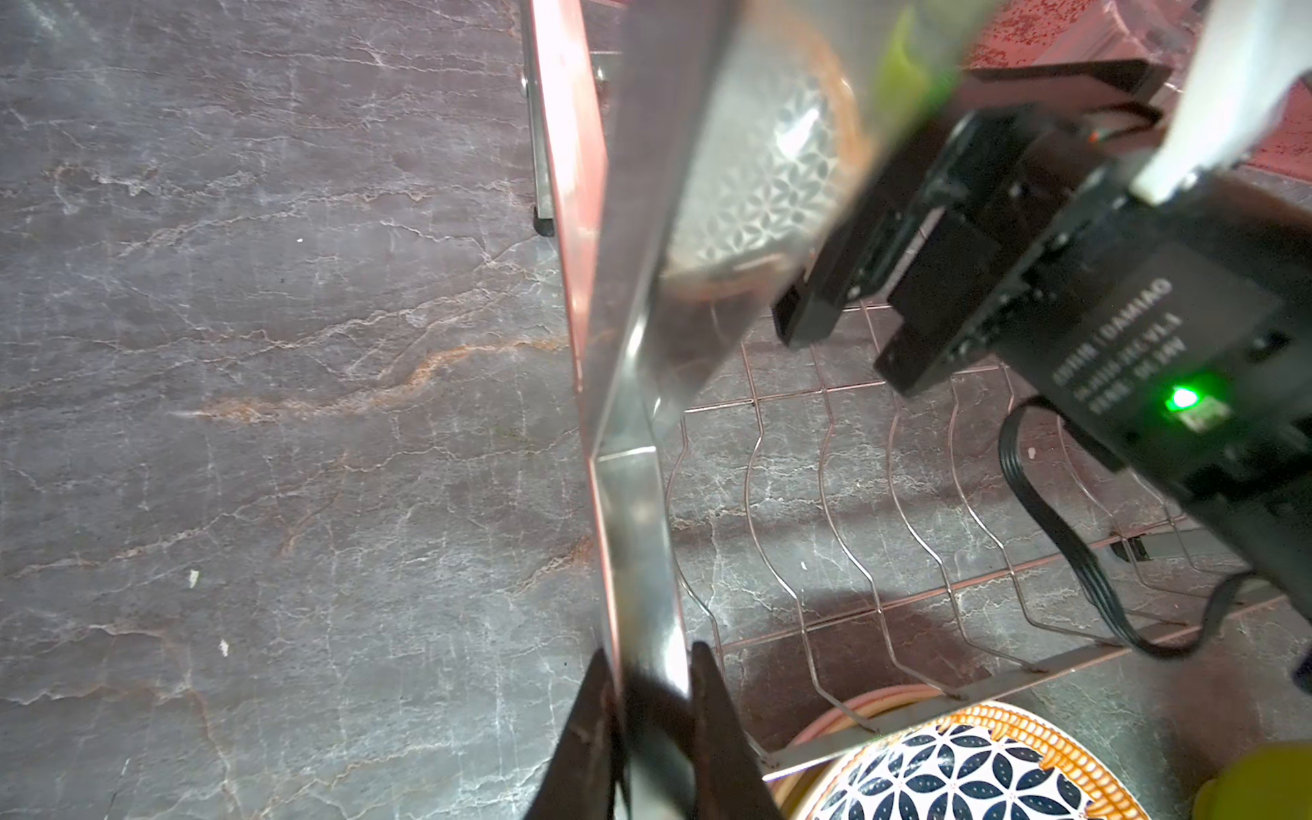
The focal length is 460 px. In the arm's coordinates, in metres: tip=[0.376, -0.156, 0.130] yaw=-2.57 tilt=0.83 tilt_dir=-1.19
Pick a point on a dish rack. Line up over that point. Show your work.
Dish rack: at (868, 568)
Going straight down, the gripper lands at: (592, 627)
Offset right in the picture: about 0.142 m
Offset up in the picture: about 0.023 m
Picture right, in the arm's axes = (cos(yaw), sin(yaw)) = (cos(-2.57), sin(-2.57)) = (-0.841, -0.541)
Picture up, in the arm's axes = (-sin(yaw), cos(yaw)) = (0.541, -0.841)
Move = offset right * picture right + offset up * picture up = 0.142 * (-0.841, -0.541) + 0.023 * (0.541, -0.841) = (-0.107, -0.096) m
Target = tip + move = (0.376, -0.156) + (-0.107, -0.096) = (0.269, -0.252) m
Distance to move = sqrt((-0.107)^2 + (-0.096)^2) = 0.144 m
Lined up before moving (within 0.02 m)? 0.144 >= 0.02, so no
